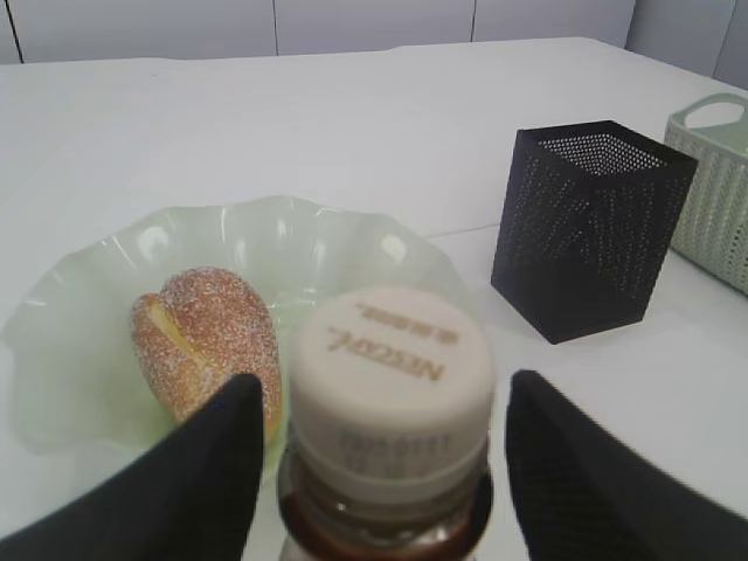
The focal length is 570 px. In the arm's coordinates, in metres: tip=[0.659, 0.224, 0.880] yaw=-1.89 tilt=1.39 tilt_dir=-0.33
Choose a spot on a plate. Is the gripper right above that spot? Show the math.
Plate: at (291, 244)
Spot straight below the gripper: below the picture
Offset right in the picture ~ -0.052 m
Offset up in the picture ~ 0.231 m
Picture right, in the arm's axes = (cos(yaw), sin(yaw)) = (cos(-1.89), sin(-1.89)) = (-0.314, -0.949)
Picture up, in the arm's axes = (-sin(yaw), cos(yaw)) = (0.949, -0.314)
Move = offset right * picture right + offset up * picture up = -0.052 * (-0.314, -0.949) + 0.231 * (0.949, -0.314) = (0.236, -0.023) m
Target = tip + move = (0.659, 0.224) + (0.236, -0.023) = (0.895, 0.201) m
Length of the move = sqrt(0.236**2 + (-0.023)**2) = 0.237 m
Lined up (within 0.02 m)? 0.237 >= 0.02, so no
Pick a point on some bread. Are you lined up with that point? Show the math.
Bread: at (203, 340)
Spot straight below the gripper: below the picture
Offset right in the picture ~ -0.073 m
Offset up in the picture ~ 0.107 m
Picture right, in the arm's axes = (cos(yaw), sin(yaw)) = (cos(-1.89), sin(-1.89)) = (-0.314, -0.949)
Picture up, in the arm's axes = (-sin(yaw), cos(yaw)) = (0.949, -0.314)
Move = offset right * picture right + offset up * picture up = -0.073 * (-0.314, -0.949) + 0.107 * (0.949, -0.314) = (0.124, 0.036) m
Target = tip + move = (0.659, 0.224) + (0.124, 0.036) = (0.783, 0.260) m
Length of the move = sqrt(0.124**2 + 0.036**2) = 0.129 m
Lined up (within 0.02 m)? 0.129 >= 0.02, so no
